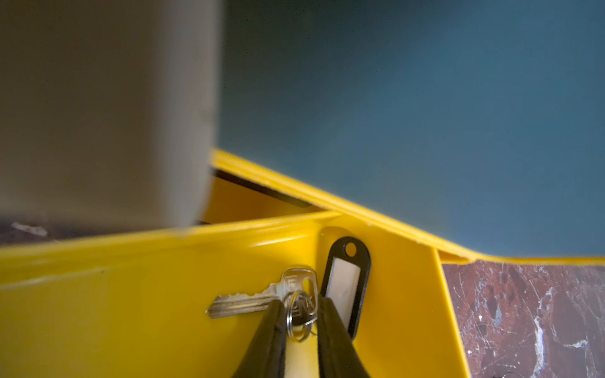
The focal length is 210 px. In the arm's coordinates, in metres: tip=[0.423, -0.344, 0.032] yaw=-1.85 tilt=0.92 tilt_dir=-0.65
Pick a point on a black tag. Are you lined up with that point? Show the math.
Black tag: at (346, 282)
Where the gripper would land if it went straight down: (294, 305)
Offset right in the picture ~ 0.026 m
Offset up in the picture ~ 0.011 m
Picture right, in the arm's axes = (cos(yaw), sin(yaw)) = (cos(-1.85), sin(-1.85)) = (-0.276, -0.961)
Picture up, in the arm's axes = (-sin(yaw), cos(yaw)) = (0.961, -0.276)
Move = offset right * picture right + offset up * picture up = 0.026 * (-0.276, -0.961) + 0.011 * (0.961, -0.276) = (0.003, -0.028) m
Target = tip + move = (0.423, -0.344) + (0.003, -0.028) = (0.426, -0.372) m
Distance to move = sqrt(0.003**2 + (-0.028)**2) = 0.028 m
Lined up (within 0.02 m)? 0.028 >= 0.02, so no
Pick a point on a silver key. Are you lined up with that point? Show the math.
Silver key: at (242, 302)
Where the gripper would land if it went straight down: (294, 305)
Offset right in the picture ~ -0.024 m
Offset up in the picture ~ 0.003 m
Picture right, in the arm's axes = (cos(yaw), sin(yaw)) = (cos(-1.85), sin(-1.85)) = (-0.276, -0.961)
Picture up, in the arm's axes = (-sin(yaw), cos(yaw)) = (0.961, -0.276)
Move = offset right * picture right + offset up * picture up = -0.024 * (-0.276, -0.961) + 0.003 * (0.961, -0.276) = (0.010, 0.022) m
Target = tip + move = (0.423, -0.344) + (0.010, 0.022) = (0.433, -0.322) m
Distance to move = sqrt(0.010**2 + 0.022**2) = 0.024 m
Lined up (within 0.02 m)? 0.024 >= 0.02, so no
